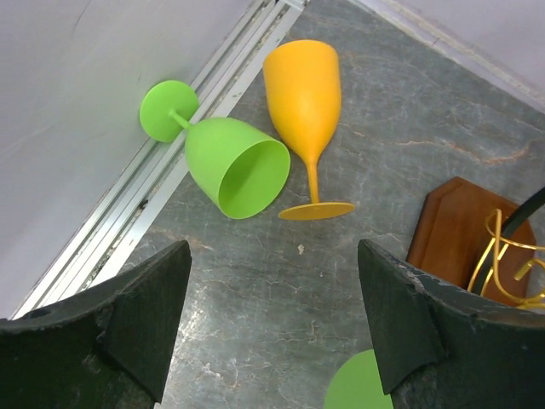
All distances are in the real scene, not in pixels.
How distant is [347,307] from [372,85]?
27.1 cm

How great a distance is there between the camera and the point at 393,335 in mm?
103

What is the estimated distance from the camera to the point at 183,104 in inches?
15.39

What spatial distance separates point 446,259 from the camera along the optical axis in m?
0.357

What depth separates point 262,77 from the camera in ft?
1.323

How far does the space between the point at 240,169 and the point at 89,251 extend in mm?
191

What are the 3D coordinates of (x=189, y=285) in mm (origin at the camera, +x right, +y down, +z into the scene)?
(-89, 82, 335)

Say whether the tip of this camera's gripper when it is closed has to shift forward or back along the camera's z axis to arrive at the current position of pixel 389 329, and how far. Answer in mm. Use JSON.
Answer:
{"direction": "back", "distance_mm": 43}

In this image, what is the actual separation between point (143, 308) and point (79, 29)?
0.235 metres

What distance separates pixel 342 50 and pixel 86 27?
29.8 cm

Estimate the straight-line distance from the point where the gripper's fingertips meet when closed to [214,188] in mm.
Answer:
147

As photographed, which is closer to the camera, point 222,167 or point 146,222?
point 222,167

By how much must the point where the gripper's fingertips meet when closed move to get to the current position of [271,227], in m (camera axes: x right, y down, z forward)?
(-0.005, 0.006, 0.210)

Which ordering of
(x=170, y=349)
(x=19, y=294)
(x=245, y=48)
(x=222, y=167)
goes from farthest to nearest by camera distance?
(x=245, y=48) > (x=19, y=294) > (x=222, y=167) > (x=170, y=349)

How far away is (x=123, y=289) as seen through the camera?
0.091 meters

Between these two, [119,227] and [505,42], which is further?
[505,42]

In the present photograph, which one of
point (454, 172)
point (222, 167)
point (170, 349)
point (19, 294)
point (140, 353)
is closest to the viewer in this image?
point (140, 353)

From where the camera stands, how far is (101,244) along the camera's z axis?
361mm

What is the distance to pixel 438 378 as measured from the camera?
7.5 centimetres

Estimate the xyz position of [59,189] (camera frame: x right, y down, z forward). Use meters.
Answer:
(-0.208, -0.014, 0.313)

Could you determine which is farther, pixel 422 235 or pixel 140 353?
pixel 422 235

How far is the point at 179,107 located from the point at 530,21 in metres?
0.411

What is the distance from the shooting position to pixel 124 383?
0.275ft

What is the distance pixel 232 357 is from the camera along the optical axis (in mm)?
324

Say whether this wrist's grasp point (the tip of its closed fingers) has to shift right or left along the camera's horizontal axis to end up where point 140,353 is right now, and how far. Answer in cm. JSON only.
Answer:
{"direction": "left", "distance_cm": 3.7}

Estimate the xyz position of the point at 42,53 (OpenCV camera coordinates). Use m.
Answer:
(-0.158, -0.101, 0.221)

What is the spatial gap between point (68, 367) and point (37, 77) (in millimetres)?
240
